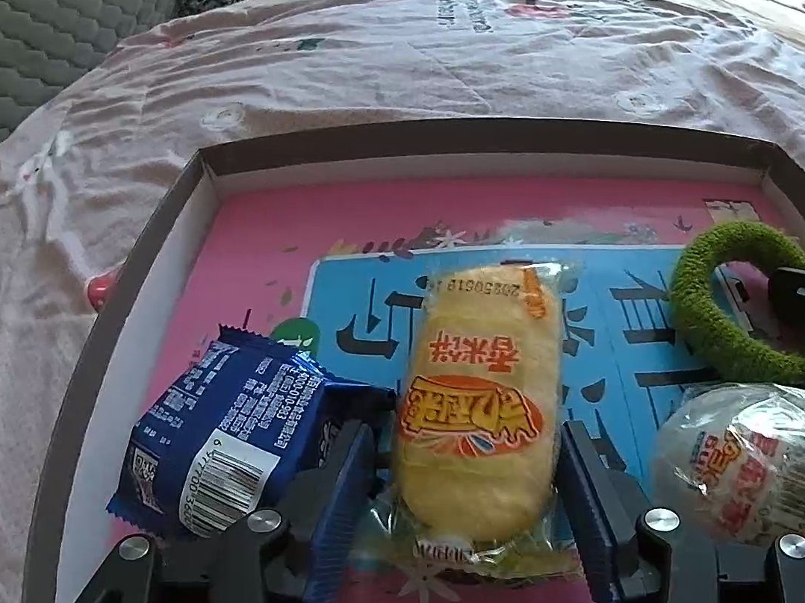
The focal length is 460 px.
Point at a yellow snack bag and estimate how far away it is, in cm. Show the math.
Position in the image: (476, 425)
Endpoints: (403, 396), (558, 405)
Span in pixels = √((558 − 403)² + (405 − 396)²) = 155 px
Physical span ≈ 3.8 cm
Distance from the camera = focal length × physical span / span in pixels = 460 × 3.8 / 155 = 11.3 cm
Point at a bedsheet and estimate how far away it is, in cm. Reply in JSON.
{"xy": [95, 159], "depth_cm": 25.1}
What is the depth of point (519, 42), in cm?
32.8
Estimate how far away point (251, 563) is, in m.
0.06
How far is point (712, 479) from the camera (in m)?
0.09
